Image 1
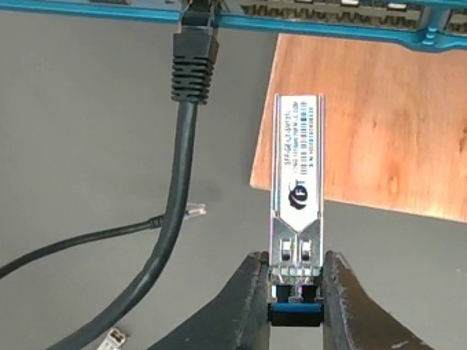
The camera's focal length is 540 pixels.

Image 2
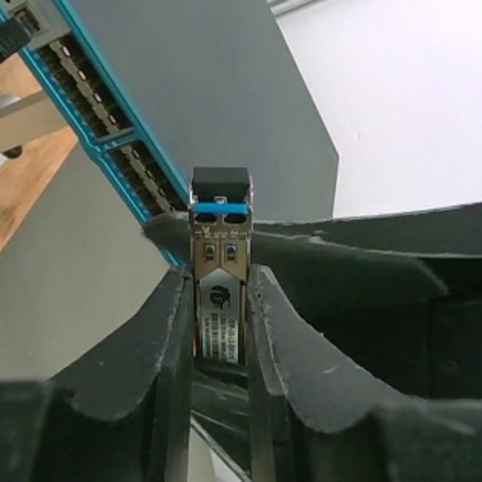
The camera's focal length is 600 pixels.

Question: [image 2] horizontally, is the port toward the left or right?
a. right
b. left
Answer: b

